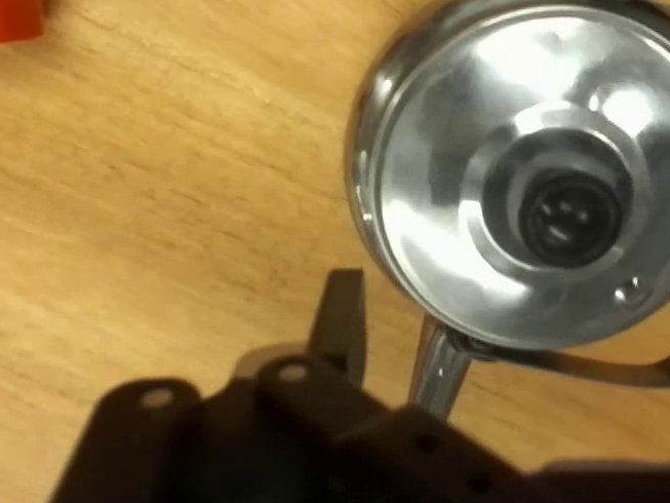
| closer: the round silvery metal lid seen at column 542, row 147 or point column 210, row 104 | the round silvery metal lid seen at column 542, row 147 |
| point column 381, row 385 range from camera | 0.310 meters |
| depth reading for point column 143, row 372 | 0.319 meters |
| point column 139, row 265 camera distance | 0.299 meters |
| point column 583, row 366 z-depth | 0.282 meters |
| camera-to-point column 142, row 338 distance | 0.313 meters |
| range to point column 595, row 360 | 0.289 meters |
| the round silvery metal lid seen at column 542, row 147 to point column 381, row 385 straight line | 0.165 meters |
